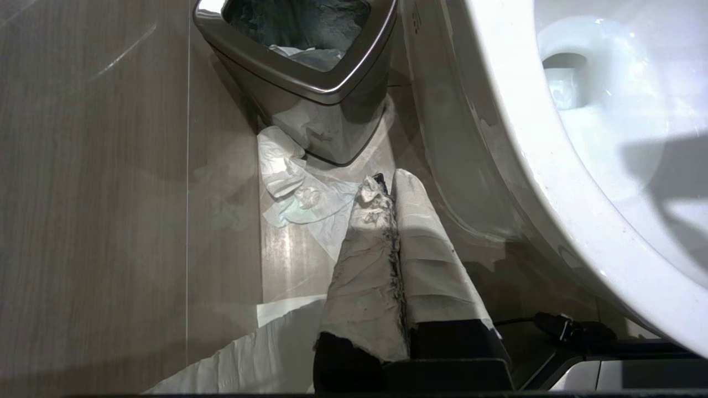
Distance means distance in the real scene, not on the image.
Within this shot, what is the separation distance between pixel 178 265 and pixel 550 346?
18.51 inches

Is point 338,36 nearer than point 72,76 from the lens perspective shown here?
No

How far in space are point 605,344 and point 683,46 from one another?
367 millimetres

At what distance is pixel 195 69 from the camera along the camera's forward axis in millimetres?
487

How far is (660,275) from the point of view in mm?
269

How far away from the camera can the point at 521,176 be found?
0.964ft

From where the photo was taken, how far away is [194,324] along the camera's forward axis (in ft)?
1.391

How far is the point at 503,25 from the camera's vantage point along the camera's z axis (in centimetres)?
31.0

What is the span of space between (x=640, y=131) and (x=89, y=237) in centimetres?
60.0

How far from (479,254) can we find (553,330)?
0.633 feet

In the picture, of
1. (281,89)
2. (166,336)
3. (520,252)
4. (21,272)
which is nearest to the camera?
(21,272)

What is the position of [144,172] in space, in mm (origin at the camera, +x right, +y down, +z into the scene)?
(-206, -29, 355)

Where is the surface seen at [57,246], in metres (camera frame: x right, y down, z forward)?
(-0.207, 0.031, 0.252)

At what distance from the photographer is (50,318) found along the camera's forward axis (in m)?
0.241

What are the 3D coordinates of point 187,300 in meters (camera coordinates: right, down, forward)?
(-0.190, 0.112, 0.414)

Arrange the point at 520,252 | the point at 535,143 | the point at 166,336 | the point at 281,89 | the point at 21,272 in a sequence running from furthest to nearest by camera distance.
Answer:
1. the point at 520,252
2. the point at 281,89
3. the point at 166,336
4. the point at 535,143
5. the point at 21,272

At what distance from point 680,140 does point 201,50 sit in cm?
62.3

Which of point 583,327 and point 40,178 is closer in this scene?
point 40,178

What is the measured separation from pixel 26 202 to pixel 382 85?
1.592ft

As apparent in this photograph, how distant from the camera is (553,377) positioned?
413mm

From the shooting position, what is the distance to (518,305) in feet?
2.111

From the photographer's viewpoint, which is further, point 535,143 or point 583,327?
point 583,327

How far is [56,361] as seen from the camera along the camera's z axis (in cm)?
24.3
